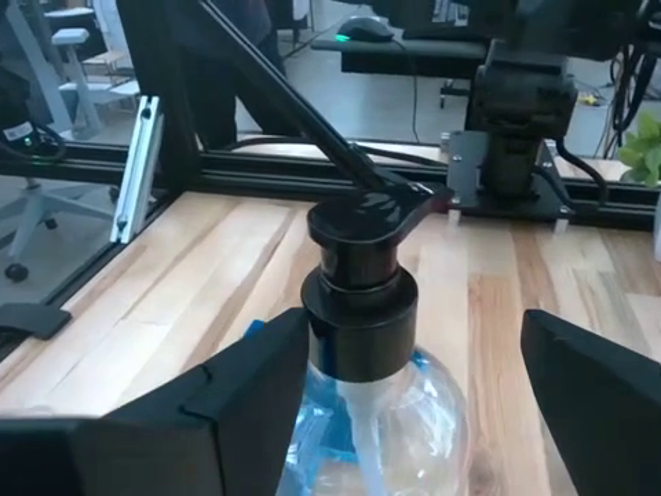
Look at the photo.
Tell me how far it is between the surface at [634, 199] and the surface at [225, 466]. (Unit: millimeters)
Straight line: 512 millimeters.
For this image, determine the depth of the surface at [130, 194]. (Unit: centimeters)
The camera is 46 centimeters from the surface at [130, 194].
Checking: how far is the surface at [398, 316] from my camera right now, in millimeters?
Close to 112 millimeters.
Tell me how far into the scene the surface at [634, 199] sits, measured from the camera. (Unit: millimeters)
I'd say 442 millimeters.
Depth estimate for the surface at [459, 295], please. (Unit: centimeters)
Looks like 37 centimeters.
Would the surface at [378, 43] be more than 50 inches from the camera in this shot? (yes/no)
No.
